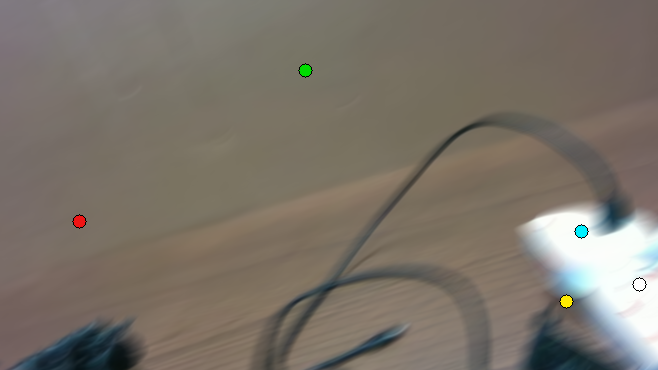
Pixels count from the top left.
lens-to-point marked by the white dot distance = 27 cm
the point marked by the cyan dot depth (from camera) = 30 cm
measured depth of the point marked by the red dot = 68 cm
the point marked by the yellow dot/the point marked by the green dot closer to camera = The point marked by the yellow dot
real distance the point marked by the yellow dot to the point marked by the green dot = 42 cm
